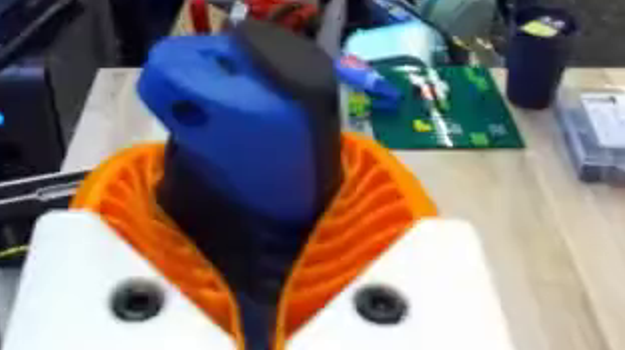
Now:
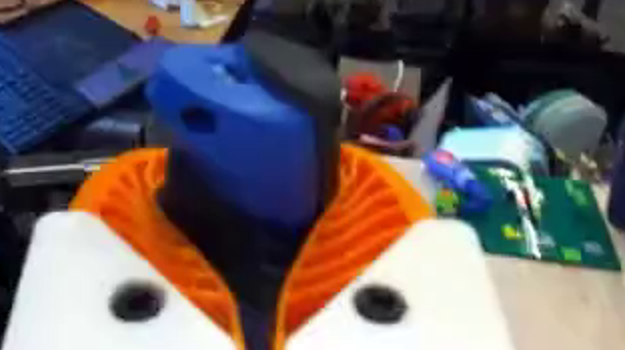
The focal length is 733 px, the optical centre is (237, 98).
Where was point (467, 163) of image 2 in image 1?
[373, 63]
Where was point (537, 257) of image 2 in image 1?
[449, 146]
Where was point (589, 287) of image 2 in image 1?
[498, 166]
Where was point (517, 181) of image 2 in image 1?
[422, 75]
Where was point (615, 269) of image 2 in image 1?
[519, 146]
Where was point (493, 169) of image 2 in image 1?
[398, 66]
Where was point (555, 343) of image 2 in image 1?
[473, 224]
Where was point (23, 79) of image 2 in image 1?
out of view
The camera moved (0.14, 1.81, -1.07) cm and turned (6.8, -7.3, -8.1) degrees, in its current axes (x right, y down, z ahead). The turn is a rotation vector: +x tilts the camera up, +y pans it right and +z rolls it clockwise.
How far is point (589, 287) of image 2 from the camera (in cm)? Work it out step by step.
In image 1: (498, 166)
Lens distortion: small
Without the rotation = (498, 166) rotated by (-6.8, 7.3, 8.1) degrees = (596, 308)
Disparity in y = 308 - 287 = 21 px
Pixels from centre = 308 - 98 = 210 px
Depth = (focal length * move down - pixels from centre * move ahead) / disparity = (733 * 1.81 - 210 * (-1.07)) / 21 = (1326.73 - (-224.7)) / 21 = 1551.43 / 21 = 73.9 cm
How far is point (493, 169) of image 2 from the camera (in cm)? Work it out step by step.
In image 1: (398, 66)
Lens distortion: small
Without the rotation = (398, 66) rotated by (-6.8, 7.3, 8.1) degrees = (497, 184)
Disparity in y = 184 - 169 = 15 px
Pixels from centre = 184 - 98 = 86 px
Depth = (focal length * move down - pixels from centre * move ahead) / disparity = (733 * 1.81 - 86 * (-1.07)) / 15 = (1326.73 - (-92.02)) / 15 = 1418.75 / 15 = 94.6 cm
